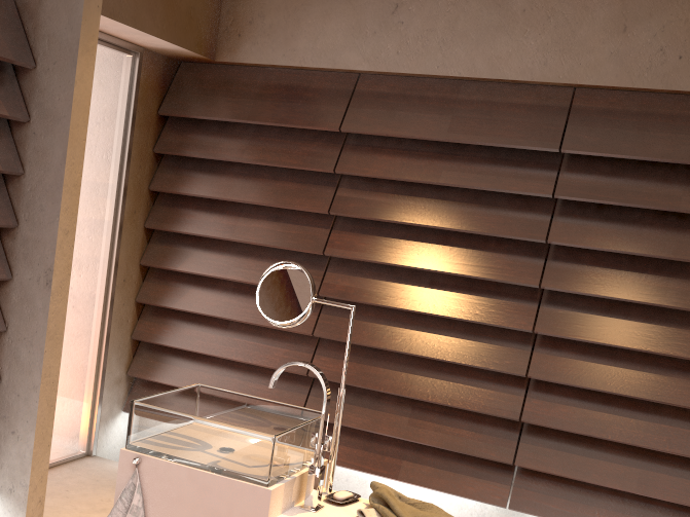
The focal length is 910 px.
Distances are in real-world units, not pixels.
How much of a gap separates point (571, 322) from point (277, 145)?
1570 millimetres

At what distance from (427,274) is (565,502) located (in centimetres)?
112

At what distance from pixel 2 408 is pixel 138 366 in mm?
1335

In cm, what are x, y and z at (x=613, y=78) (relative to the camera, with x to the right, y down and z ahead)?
(110, -74, 380)

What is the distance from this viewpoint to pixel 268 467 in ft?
6.97

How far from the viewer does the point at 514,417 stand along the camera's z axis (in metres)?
3.87

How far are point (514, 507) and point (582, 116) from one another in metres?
1.66

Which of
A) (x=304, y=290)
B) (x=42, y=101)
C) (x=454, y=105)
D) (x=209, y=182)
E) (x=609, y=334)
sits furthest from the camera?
(x=209, y=182)

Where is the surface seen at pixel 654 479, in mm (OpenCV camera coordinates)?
(1234, 883, 3705)

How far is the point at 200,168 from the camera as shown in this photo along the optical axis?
449cm

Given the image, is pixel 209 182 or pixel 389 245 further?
pixel 209 182

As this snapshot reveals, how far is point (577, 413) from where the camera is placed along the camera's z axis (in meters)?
3.82

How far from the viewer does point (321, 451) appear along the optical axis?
88.5 inches

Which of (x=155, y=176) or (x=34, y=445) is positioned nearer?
(x=34, y=445)

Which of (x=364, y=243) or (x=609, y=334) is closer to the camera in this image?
(x=609, y=334)

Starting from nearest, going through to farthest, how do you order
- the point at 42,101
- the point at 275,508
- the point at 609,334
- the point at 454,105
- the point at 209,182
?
the point at 275,508
the point at 42,101
the point at 609,334
the point at 454,105
the point at 209,182

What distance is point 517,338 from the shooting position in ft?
12.9

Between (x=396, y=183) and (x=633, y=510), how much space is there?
1.70 metres

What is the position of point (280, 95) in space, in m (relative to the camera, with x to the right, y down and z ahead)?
(-0.31, -0.78, 4.35)

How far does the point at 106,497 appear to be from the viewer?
386 centimetres

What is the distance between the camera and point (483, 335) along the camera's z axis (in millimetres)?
3988

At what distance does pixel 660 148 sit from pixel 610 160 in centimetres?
21

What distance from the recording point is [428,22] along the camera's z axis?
4081 millimetres
